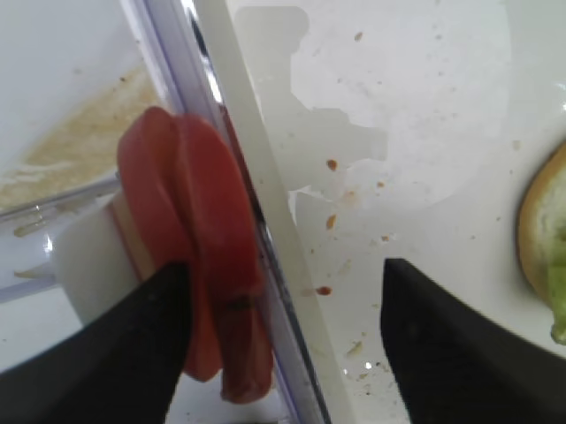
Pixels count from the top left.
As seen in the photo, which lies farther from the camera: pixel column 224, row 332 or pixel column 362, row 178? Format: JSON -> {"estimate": "pixel column 362, row 178"}
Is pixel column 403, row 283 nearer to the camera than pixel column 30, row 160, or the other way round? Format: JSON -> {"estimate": "pixel column 403, row 283"}
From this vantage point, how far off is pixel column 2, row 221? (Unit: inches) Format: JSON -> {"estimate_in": 6.5}
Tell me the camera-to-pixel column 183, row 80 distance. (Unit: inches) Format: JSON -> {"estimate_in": 5.9}
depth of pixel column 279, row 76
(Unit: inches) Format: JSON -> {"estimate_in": 5.9}
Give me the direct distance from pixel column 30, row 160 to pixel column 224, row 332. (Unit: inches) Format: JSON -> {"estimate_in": 3.8}
